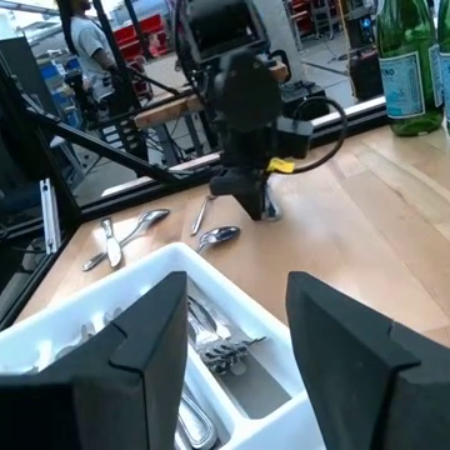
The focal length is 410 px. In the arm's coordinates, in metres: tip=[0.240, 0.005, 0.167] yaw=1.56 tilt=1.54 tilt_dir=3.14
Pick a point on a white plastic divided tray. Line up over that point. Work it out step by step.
White plastic divided tray: pixel (255, 404)
Going straight down, the gripper lands: below the picture
Offset right in the picture ≈ -0.027 m
Offset up in the picture ≈ 0.125 m
Picture right, in the arm's axes = (cos(yaw), sin(yaw)) = (cos(1.56), sin(1.56)) = (0.011, 1.000)
Picture up, in the arm's axes = (-sin(yaw), cos(yaw)) = (-1.000, 0.011)
Move = offset right × picture right + offset up × picture up = -0.027 × (0.011, 1.000) + 0.125 × (-1.000, 0.011) = (-0.125, -0.026) m
New position = tip + move = (0.240, 0.005) + (-0.125, -0.026) = (0.115, -0.021) m
Distance to move = √((-0.125)² + (-0.026)²) = 0.128 m
Lined up before the move (within 0.02 m)? 0.128 ≥ 0.02, so no
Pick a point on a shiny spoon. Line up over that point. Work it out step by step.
Shiny spoon: pixel (216, 236)
Going straight down, the gripper lands: below the picture
Offset right in the picture ≈ -0.042 m
Offset up in the picture ≈ 0.402 m
Picture right, in the arm's axes = (cos(yaw), sin(yaw)) = (cos(1.56), sin(1.56)) = (0.011, 1.000)
Picture up, in the arm's axes = (-sin(yaw), cos(yaw)) = (-1.000, 0.011)
Move = offset right × picture right + offset up × picture up = -0.042 × (0.011, 1.000) + 0.402 × (-1.000, 0.011) = (-0.402, -0.038) m
New position = tip + move = (0.240, 0.005) + (-0.402, -0.038) = (-0.162, -0.033) m
Distance to move = √((-0.402)² + (-0.038)²) = 0.404 m
Lined up before the move (within 0.02 m)? 0.404 ≥ 0.02, so no
